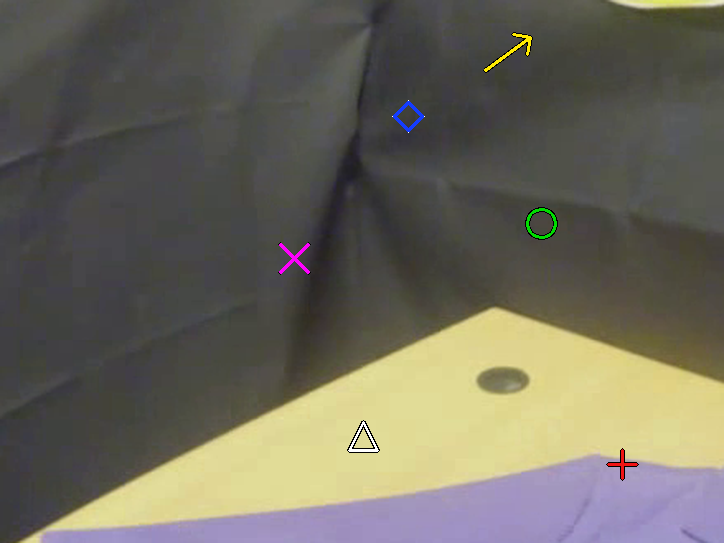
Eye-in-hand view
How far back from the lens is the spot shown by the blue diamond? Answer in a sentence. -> Relative to the camera, the spot shown by the blue diamond sits at a depth of 814 mm.
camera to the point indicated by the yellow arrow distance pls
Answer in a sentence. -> Seen from the camera, the point indicated by the yellow arrow lies at a depth of 593 mm.
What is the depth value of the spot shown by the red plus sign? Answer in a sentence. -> The spot shown by the red plus sign is at a depth of 332 mm.
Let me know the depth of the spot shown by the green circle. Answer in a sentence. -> The spot shown by the green circle lies at roughly 609 mm from the camera.
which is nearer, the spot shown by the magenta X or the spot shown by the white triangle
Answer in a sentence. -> For the spot shown by the magenta X versus the spot shown by the white triangle, closer to the camera is the spot shown by the white triangle.
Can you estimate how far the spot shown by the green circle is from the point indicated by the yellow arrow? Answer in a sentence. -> The direct distance between the point indicated by the yellow arrow and the spot shown by the green circle works out to 276 mm.
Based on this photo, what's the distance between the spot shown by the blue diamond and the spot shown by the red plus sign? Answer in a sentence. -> In the real scene, the spot shown by the blue diamond and the spot shown by the red plus sign are separated by 664 mm, point to point.
